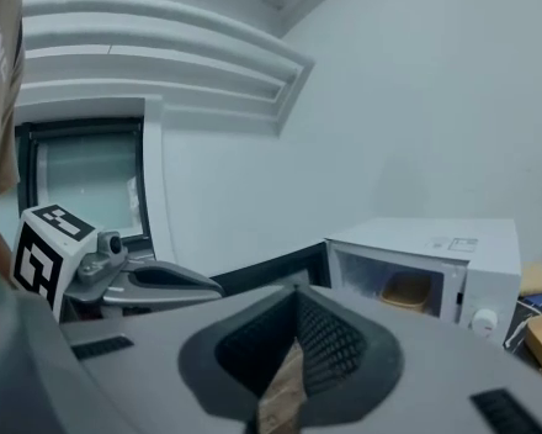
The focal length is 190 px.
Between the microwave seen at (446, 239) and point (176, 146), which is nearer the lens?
microwave seen at (446, 239)
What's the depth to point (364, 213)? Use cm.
95.8
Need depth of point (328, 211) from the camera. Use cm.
116.7
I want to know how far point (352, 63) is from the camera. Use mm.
793
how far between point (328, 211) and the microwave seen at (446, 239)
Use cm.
89.9
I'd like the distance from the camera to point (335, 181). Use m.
1.081
